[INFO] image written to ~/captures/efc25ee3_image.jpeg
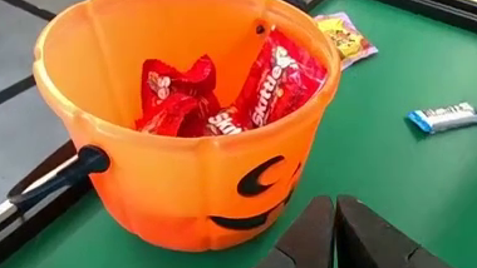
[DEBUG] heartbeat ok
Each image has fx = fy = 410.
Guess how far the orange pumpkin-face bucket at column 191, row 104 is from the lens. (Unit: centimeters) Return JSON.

{"estimate_cm": 32.5}

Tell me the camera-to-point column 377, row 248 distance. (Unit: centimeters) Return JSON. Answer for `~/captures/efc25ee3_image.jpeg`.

{"estimate_cm": 7.0}

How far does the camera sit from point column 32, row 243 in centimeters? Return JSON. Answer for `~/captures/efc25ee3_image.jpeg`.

{"estimate_cm": 30.6}

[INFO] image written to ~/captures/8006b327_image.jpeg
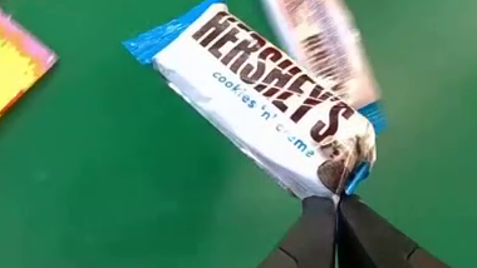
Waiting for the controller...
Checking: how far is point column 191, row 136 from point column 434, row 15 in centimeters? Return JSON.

{"estimate_cm": 13.2}

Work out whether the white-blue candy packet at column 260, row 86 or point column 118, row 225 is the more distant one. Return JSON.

{"estimate": "point column 118, row 225"}

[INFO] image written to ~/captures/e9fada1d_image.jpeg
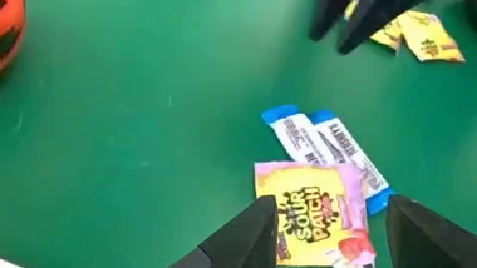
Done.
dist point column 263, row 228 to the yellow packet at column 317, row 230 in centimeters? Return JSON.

{"estimate_cm": 20.3}

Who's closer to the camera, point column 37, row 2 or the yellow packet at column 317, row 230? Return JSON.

{"estimate": "yellow packet at column 317, row 230"}

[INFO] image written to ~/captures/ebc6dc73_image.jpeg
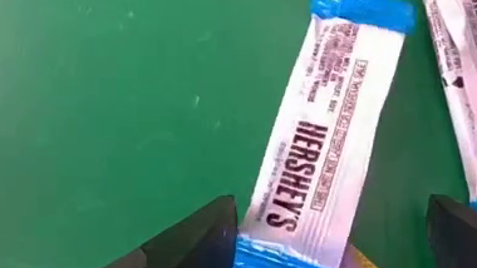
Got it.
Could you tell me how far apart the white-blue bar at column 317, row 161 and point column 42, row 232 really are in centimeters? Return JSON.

{"estimate_cm": 8.4}

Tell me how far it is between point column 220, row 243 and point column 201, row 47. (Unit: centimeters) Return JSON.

{"estimate_cm": 7.1}

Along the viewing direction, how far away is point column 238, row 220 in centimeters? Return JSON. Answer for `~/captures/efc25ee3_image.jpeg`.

{"estimate_cm": 25.3}

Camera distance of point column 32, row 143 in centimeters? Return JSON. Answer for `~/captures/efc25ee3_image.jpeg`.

{"estimate_cm": 160.3}

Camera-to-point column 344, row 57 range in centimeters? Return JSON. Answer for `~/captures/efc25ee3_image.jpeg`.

{"estimate_cm": 48.2}

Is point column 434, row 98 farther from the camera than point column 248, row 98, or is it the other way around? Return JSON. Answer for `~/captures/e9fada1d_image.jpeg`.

{"estimate": "point column 434, row 98"}

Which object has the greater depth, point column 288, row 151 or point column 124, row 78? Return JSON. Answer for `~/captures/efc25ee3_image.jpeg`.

{"estimate": "point column 124, row 78"}

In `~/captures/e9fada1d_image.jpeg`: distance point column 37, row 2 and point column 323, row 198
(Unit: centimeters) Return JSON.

{"estimate_cm": 26.5}

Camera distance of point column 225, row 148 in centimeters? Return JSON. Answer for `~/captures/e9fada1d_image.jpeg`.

{"estimate_cm": 30.2}

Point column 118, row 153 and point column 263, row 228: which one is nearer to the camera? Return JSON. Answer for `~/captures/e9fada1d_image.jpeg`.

{"estimate": "point column 263, row 228"}

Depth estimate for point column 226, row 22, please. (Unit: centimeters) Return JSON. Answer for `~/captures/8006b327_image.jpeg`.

{"estimate_cm": 12.8}

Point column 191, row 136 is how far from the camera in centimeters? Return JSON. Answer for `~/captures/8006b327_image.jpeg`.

{"estimate_cm": 16.5}

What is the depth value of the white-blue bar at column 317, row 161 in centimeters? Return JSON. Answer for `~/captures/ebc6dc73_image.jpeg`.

{"estimate_cm": 11.0}

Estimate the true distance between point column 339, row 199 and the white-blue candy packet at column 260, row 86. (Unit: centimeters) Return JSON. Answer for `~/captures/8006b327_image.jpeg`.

{"estimate_cm": 4.0}

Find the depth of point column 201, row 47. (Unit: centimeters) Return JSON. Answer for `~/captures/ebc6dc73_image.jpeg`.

{"estimate_cm": 13.7}

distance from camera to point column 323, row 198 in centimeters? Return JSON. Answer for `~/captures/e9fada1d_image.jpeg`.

{"estimate_cm": 28.5}

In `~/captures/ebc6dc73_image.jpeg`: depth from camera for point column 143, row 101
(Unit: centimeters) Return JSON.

{"estimate_cm": 13.5}

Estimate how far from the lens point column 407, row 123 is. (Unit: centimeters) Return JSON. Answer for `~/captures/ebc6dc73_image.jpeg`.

{"estimate_cm": 11.7}

